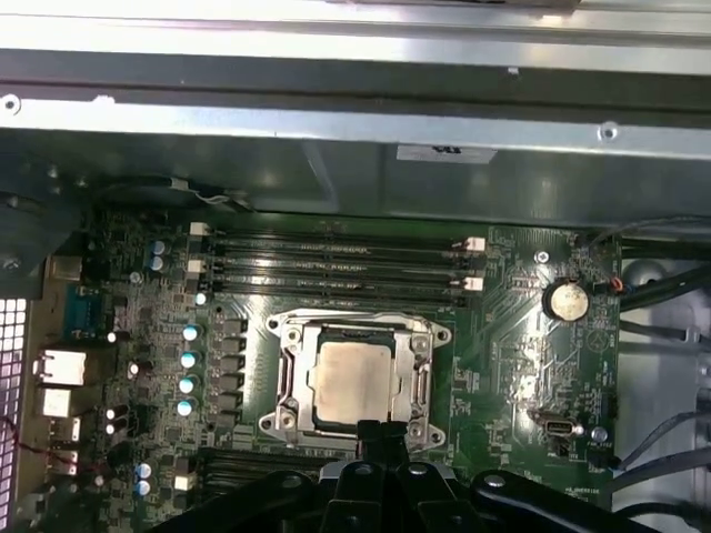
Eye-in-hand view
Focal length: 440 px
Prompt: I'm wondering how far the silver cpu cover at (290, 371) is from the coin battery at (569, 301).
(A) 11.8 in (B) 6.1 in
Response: B

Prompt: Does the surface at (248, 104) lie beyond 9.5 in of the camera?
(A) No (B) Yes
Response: A

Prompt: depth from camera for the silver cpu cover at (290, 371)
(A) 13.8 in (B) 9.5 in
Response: B

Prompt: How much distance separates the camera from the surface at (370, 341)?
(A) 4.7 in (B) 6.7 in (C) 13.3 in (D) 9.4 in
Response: D

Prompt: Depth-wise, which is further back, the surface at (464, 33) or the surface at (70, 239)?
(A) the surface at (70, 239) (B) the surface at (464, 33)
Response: B

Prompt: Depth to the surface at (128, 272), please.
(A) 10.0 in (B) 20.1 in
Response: A

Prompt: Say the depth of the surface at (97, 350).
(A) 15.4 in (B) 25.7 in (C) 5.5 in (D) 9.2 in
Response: D

